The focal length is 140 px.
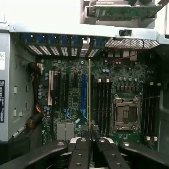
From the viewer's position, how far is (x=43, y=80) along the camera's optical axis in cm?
34.9

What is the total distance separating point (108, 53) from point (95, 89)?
9.9 centimetres

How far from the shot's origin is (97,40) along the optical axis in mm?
242

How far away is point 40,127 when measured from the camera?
0.31 metres

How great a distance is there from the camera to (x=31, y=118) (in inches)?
11.16

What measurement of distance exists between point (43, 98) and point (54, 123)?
0.07 metres

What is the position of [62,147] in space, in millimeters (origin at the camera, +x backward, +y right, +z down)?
(-93, -15, 43)

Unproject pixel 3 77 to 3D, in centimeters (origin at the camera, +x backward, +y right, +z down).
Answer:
(-20.3, -12.1, -1.0)

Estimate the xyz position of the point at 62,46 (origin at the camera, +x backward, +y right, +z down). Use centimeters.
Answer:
(-25.5, -4.1, -7.0)

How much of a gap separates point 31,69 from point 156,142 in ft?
1.22

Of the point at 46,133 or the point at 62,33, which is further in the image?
the point at 46,133

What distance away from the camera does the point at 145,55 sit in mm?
368

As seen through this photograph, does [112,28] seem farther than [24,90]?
No

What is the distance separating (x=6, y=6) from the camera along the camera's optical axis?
0.36 meters

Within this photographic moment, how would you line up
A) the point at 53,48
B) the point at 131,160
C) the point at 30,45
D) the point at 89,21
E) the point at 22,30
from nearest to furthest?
1. the point at 131,160
2. the point at 22,30
3. the point at 30,45
4. the point at 53,48
5. the point at 89,21

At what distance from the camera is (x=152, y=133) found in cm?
37.2

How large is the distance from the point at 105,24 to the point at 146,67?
16.2 centimetres

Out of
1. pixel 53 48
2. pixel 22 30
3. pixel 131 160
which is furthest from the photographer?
pixel 53 48

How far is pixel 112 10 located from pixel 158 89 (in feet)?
0.77

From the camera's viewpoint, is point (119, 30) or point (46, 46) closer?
point (119, 30)

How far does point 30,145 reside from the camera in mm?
238

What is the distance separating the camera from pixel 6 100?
8.06 inches

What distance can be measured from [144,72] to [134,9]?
0.16 metres
